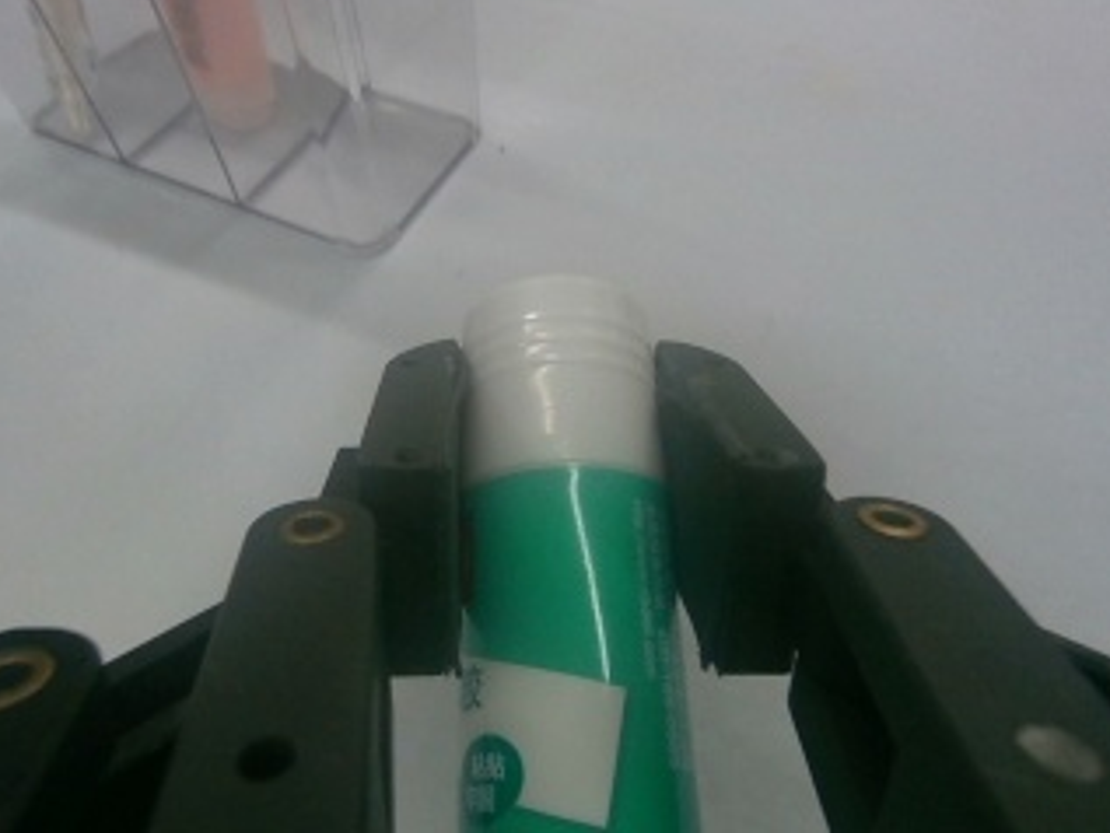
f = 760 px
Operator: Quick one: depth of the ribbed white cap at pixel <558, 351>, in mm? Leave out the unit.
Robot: 99
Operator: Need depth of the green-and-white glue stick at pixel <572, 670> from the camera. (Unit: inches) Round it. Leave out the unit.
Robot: 3
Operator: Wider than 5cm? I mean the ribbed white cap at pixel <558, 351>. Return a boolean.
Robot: False
